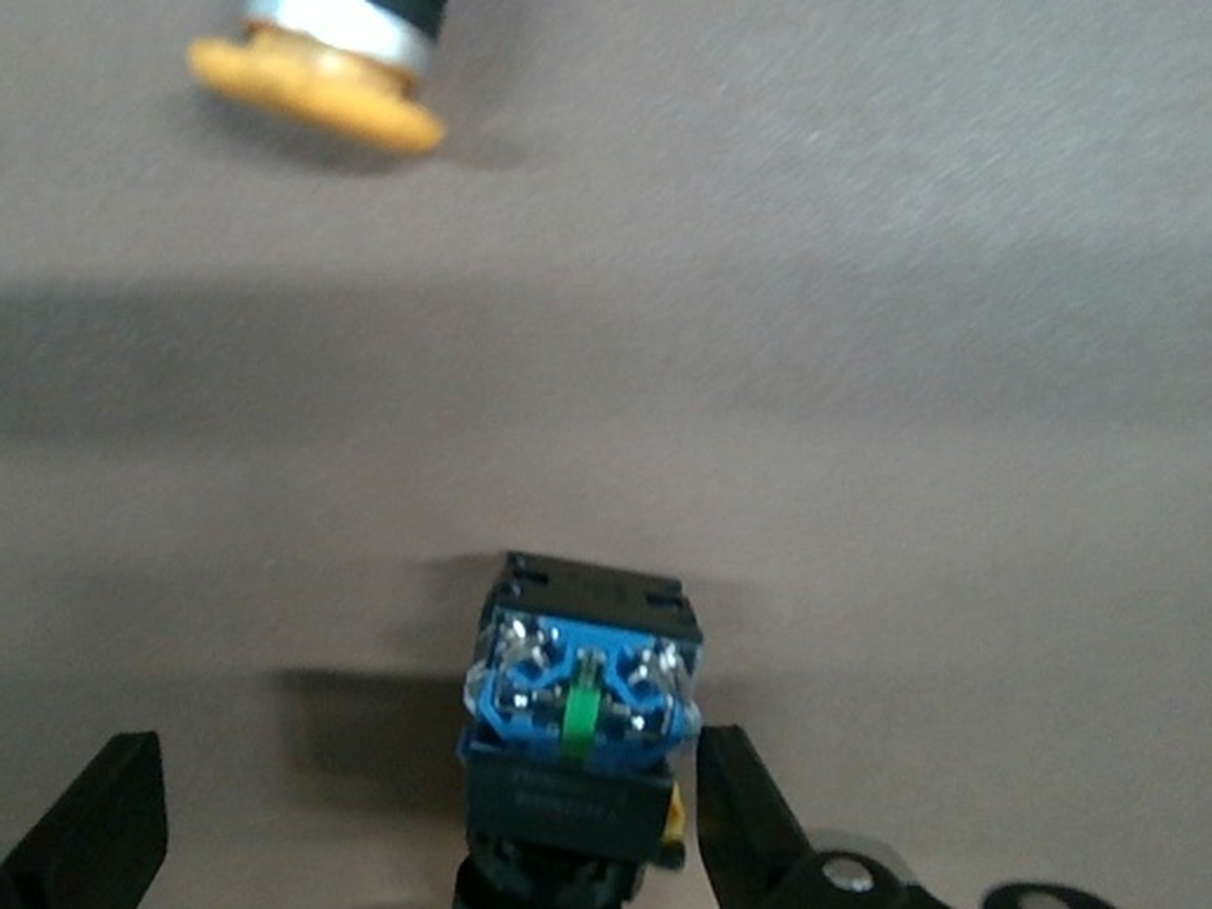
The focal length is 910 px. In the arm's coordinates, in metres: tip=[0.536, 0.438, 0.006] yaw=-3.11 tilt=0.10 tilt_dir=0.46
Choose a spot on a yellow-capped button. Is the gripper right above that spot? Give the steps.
Yellow-capped button: pixel (575, 755)
Going straight down, the gripper lands at: (437, 724)
Offset right in the picture ≈ 0.025 m
Offset up in the picture ≈ 0.009 m (measured parallel to the ground, though from here the point appears below the landing spot)
Picture right, in the arm's axes = (cos(yaw), sin(yaw)) = (cos(-3.11), sin(-3.11)) = (-1.000, -0.032)
Picture up, in the arm's axes = (-sin(yaw), cos(yaw)) = (0.032, -1.000)
Move = offset right * picture right + offset up * picture up = 0.025 * (-1.000, -0.032) + 0.009 * (0.032, -1.000) = (-0.025, -0.010) m
Target = tip + move = (0.536, 0.438) + (-0.025, -0.010) = (0.511, 0.428) m
Length of the move = sqrt((-0.025)^2 + (-0.010)^2) = 0.027 m
Lined up (within 0.02 m)? 0.027 >= 0.02, so no
